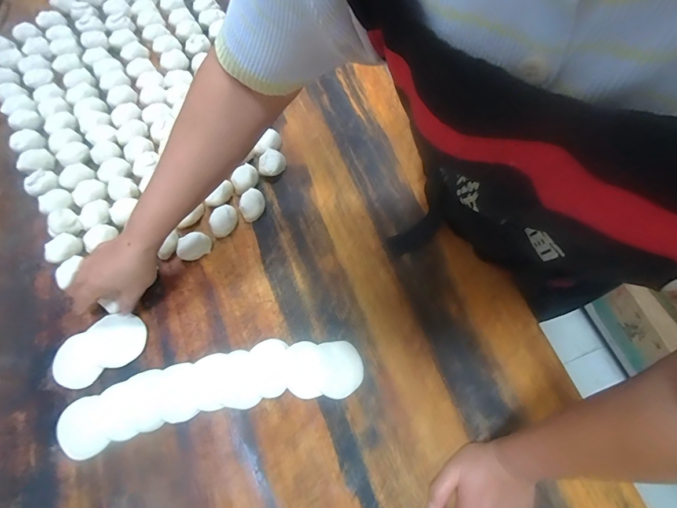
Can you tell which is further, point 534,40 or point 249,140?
point 249,140

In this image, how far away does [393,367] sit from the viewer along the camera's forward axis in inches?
18.86

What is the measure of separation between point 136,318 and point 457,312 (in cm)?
44.4

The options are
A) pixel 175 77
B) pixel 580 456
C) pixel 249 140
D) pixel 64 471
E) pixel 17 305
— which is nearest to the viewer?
pixel 580 456

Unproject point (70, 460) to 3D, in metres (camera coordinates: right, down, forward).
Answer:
(-0.324, 0.249, 0.434)

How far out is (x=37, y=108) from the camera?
0.627 metres

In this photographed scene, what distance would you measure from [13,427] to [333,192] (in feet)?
1.740

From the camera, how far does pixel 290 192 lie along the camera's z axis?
58.5cm

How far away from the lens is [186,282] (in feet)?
1.711

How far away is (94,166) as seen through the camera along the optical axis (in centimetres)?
59.3

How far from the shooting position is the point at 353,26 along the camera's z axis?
24.6 centimetres

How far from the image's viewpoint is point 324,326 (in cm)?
49.7

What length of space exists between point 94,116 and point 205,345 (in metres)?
0.449

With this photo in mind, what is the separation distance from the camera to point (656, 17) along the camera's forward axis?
0.137 m

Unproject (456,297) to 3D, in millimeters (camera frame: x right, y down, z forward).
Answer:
(168, 62, 511)

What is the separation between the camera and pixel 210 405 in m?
0.454

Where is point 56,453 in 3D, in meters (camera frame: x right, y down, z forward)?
(-0.346, 0.246, 0.441)

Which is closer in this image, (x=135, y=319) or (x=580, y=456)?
(x=580, y=456)

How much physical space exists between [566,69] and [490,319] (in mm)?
384

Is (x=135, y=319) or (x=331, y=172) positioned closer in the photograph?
(x=135, y=319)

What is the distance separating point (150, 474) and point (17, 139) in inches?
22.31

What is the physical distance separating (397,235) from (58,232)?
50.7 centimetres

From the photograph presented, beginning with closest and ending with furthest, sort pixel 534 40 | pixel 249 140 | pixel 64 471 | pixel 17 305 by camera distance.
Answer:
pixel 534 40
pixel 249 140
pixel 64 471
pixel 17 305
